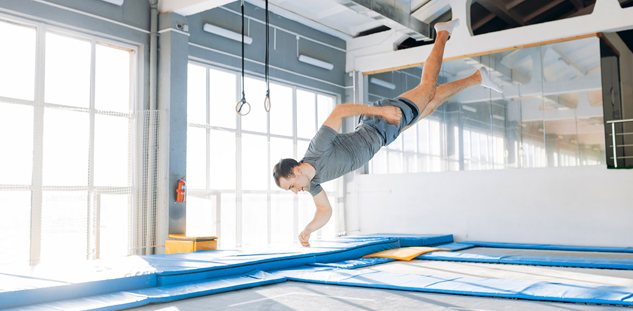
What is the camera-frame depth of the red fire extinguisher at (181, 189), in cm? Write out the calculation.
Edge pixels: (181, 177), (180, 202)
True span across the line of sight ~ 35.0 cm
Span in pixels = sqrt((181 - 180)**2 + (202 - 177)**2) = 25 px
Focal length ~ 500 px
Depth = focal length * true span / span in pixels = 500 * 35.0 / 25 = 700.0 cm
